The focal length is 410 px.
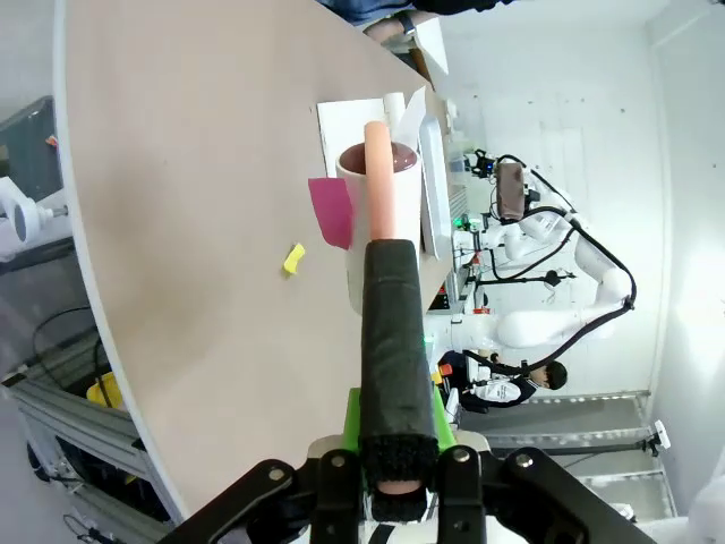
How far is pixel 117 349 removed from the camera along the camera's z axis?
0.717 feet

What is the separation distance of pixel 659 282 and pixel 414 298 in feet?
13.74

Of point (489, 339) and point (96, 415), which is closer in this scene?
point (96, 415)

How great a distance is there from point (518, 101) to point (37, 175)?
3.78 metres

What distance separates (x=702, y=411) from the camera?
2.25m

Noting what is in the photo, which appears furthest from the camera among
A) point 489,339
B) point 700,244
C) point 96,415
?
point 700,244

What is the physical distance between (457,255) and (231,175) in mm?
2081

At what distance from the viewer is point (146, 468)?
16.97 inches

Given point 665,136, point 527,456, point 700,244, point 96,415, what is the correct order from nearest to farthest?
point 527,456 < point 96,415 < point 700,244 < point 665,136

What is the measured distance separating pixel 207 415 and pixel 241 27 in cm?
34.8

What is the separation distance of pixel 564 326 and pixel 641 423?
11.717ft

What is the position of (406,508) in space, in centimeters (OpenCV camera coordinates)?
(1.2, 6.1, 9.8)

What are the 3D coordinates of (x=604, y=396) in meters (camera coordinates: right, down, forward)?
(2.611, 1.268, 3.790)

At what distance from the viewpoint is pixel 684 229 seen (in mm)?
2721

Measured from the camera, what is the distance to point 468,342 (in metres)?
1.19

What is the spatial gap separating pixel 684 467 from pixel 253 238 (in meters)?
3.78

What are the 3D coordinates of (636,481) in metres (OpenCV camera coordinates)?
(2.363, 1.749, 2.685)

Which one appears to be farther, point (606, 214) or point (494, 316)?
point (606, 214)

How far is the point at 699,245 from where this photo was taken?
245.3cm

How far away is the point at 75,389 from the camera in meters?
0.78

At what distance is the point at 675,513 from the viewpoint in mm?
2182

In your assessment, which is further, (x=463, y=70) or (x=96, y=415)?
(x=463, y=70)

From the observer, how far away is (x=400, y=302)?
126 mm
